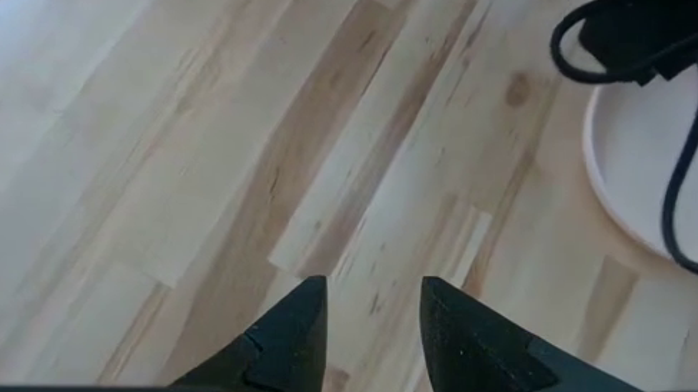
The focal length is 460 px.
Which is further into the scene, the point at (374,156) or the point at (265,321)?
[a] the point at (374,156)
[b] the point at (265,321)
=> [a] the point at (374,156)
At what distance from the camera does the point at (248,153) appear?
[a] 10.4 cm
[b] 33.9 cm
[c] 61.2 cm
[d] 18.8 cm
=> [b] 33.9 cm
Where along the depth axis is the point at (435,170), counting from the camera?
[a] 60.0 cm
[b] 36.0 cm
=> [b] 36.0 cm
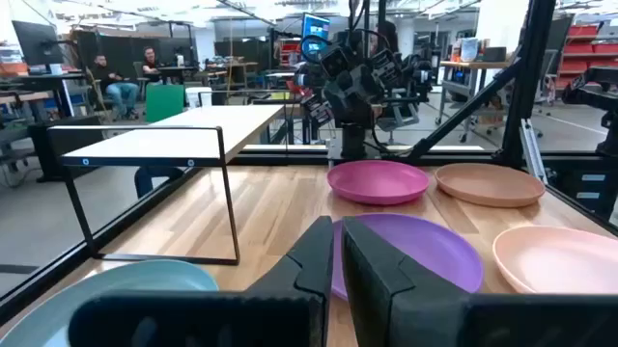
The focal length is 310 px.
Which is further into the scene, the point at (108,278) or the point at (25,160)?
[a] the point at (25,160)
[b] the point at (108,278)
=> [a] the point at (25,160)
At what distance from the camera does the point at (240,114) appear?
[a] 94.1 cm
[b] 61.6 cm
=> [b] 61.6 cm
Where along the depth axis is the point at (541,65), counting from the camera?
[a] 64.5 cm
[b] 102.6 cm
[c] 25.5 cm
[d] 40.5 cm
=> [a] 64.5 cm
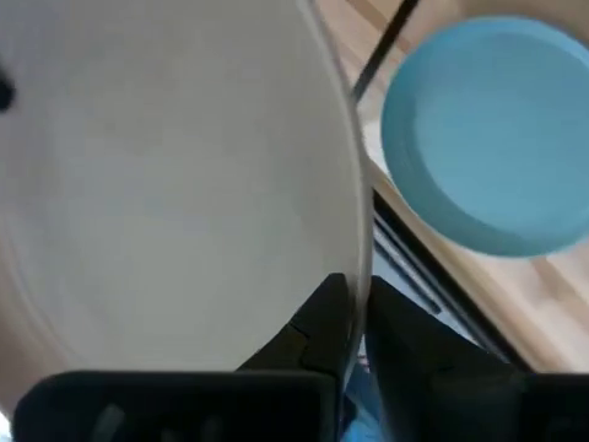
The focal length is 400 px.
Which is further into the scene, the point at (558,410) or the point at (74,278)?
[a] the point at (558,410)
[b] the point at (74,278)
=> [b] the point at (74,278)
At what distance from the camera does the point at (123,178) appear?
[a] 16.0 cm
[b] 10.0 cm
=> [a] 16.0 cm
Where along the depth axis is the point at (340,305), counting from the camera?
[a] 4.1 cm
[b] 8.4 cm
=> [b] 8.4 cm
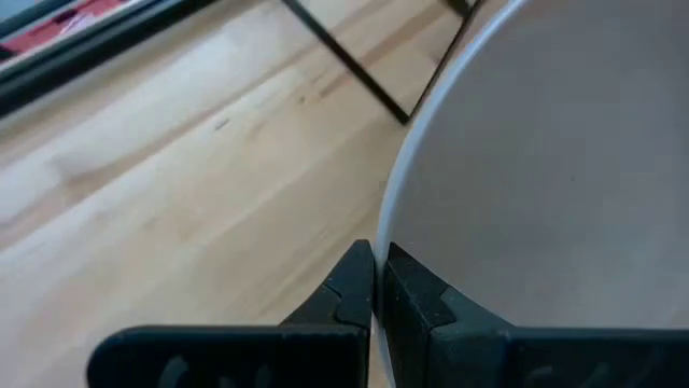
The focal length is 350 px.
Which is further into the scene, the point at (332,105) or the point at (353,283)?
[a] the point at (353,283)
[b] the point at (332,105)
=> [b] the point at (332,105)
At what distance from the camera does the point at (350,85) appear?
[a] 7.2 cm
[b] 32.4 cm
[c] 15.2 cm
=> [b] 32.4 cm
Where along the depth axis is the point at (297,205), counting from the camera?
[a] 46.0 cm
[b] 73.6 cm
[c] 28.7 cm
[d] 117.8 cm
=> [c] 28.7 cm
